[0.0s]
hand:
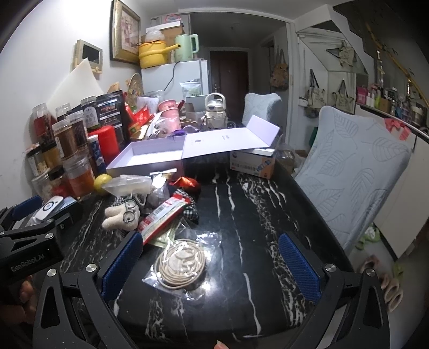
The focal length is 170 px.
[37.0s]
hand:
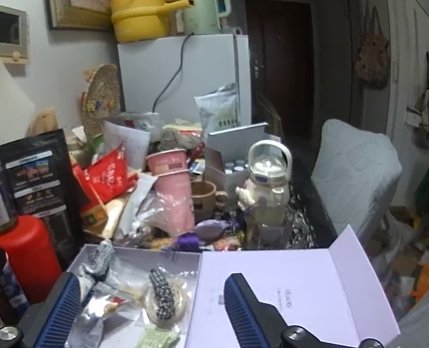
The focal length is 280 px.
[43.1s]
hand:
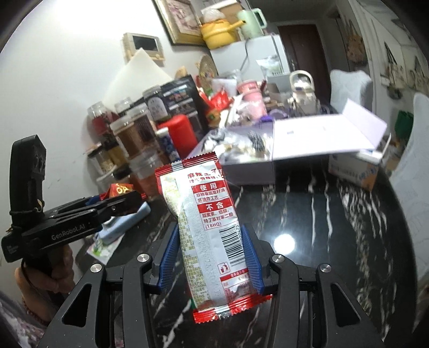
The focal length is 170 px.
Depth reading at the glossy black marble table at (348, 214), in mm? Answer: 206
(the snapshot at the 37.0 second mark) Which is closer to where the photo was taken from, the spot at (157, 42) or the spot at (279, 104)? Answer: spot at (157, 42)
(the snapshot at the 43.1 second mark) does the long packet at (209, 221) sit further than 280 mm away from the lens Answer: No.
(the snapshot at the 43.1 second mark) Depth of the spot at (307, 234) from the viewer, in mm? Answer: 216
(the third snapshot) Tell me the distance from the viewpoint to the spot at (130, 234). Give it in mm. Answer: 346
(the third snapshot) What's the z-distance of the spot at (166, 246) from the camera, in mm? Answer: 87
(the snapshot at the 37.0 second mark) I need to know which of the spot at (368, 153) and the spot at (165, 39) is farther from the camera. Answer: spot at (165, 39)
